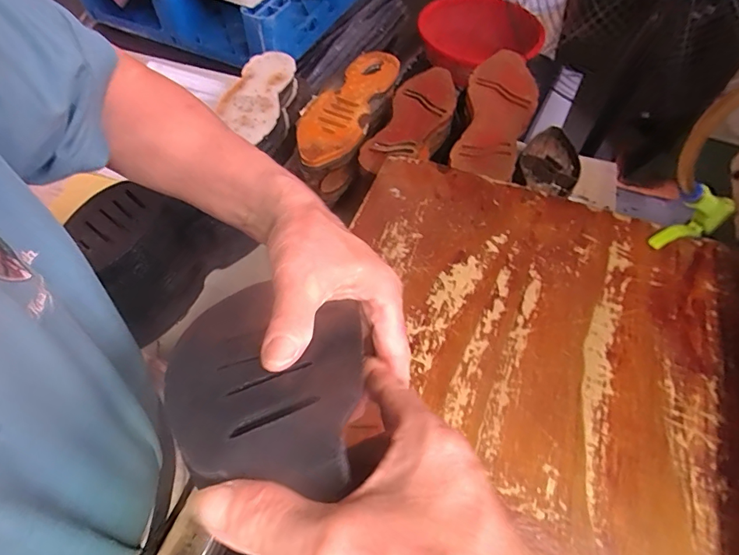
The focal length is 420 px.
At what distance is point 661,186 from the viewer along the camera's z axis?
1740 millimetres

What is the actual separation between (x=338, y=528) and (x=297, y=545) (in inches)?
0.59

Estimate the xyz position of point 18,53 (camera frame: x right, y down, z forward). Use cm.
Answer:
(-20.2, -12.9, 24.4)

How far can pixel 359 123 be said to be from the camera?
66.2 cm

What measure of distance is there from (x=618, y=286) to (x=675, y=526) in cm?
21.2

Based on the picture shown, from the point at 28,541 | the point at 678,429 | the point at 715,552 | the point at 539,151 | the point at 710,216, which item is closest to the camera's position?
the point at 28,541

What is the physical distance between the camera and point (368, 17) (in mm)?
1469

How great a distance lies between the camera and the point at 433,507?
0.149 m

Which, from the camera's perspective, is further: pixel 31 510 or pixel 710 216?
pixel 710 216

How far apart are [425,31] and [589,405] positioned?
1270 millimetres

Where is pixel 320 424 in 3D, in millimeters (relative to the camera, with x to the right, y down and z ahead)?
(-21, 64, 185)

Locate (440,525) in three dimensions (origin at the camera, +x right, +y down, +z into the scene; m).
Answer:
(0.024, 0.083, 0.143)

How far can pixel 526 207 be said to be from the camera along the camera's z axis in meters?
0.487

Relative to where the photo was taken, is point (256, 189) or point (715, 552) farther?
point (715, 552)

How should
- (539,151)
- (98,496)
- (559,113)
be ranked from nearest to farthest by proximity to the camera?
(98,496) < (539,151) < (559,113)

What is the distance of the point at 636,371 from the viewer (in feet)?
1.272

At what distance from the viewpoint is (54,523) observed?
21.0 centimetres

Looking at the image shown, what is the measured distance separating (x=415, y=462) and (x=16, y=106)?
29.2 centimetres

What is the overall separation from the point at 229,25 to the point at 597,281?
42.16 inches

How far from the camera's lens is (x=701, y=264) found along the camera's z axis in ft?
1.459

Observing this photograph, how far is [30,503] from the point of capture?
0.196 m

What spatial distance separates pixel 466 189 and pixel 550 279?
0.469 feet

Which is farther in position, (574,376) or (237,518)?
(574,376)
